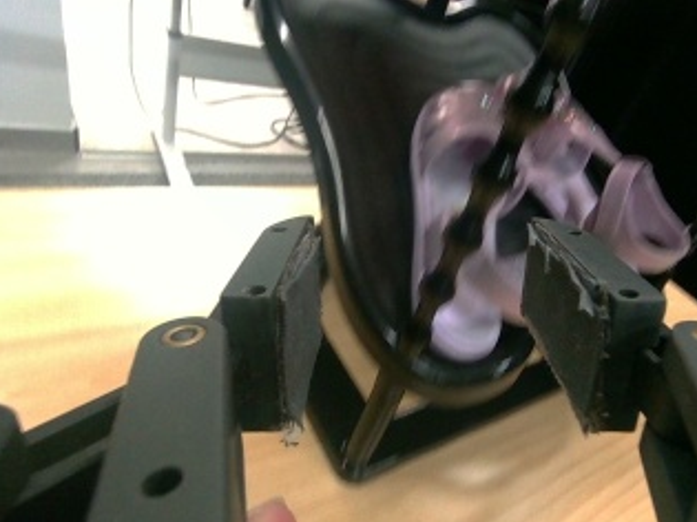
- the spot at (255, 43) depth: 1694 mm
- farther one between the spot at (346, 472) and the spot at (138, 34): the spot at (138, 34)
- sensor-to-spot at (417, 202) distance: 269 mm
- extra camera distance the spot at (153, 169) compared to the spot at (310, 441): 1344 mm
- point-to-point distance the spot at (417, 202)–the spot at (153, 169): 1553 mm
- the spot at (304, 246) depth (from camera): 99 mm
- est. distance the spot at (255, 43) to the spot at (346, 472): 1695 mm
